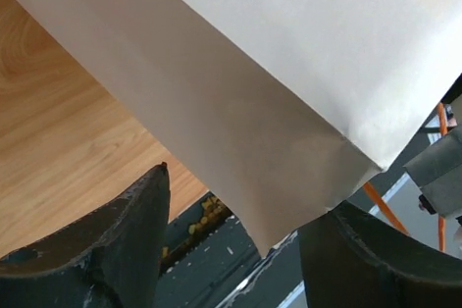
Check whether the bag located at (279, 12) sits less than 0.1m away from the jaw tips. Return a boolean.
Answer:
true
